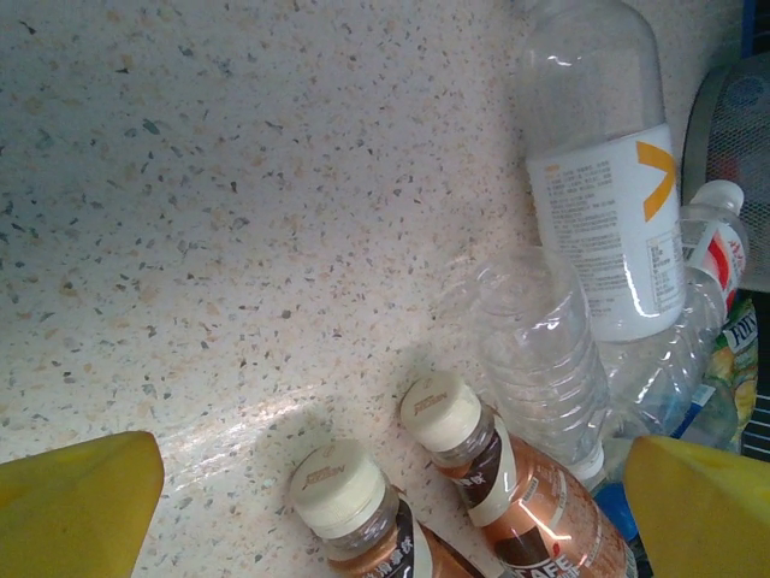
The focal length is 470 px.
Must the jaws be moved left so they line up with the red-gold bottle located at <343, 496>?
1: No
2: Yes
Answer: 2
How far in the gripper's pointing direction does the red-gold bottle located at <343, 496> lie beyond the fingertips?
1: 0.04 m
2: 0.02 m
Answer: 1
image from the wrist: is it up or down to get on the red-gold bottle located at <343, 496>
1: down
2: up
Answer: 1
